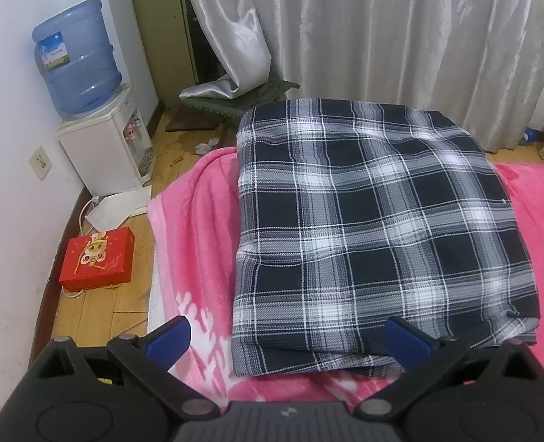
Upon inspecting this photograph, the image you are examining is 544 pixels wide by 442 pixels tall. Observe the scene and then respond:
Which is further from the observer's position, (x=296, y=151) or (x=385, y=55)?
(x=385, y=55)

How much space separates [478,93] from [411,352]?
51.45 inches

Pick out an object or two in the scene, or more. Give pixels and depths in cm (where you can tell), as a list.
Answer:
- plaid garment (366, 223): 19.5 cm
- water dispenser (107, 150)

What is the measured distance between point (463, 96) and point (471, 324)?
3.928 feet

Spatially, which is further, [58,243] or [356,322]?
[58,243]

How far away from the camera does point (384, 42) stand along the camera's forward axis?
0.864 m

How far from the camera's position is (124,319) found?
0.683 m

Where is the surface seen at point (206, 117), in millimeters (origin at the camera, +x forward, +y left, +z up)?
(1300, 304, 478)

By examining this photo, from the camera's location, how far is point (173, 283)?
0.216 meters

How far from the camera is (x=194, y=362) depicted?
0.177 m

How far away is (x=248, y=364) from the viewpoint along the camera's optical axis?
0.157m

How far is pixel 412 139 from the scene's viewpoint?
0.796 ft

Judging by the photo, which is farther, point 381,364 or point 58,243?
point 58,243

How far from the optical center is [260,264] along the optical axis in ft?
0.603

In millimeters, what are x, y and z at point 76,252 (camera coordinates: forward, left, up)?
(769, 601, -81)

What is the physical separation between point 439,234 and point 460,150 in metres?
0.098

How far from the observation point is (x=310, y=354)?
15.4 cm

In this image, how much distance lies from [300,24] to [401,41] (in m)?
0.359
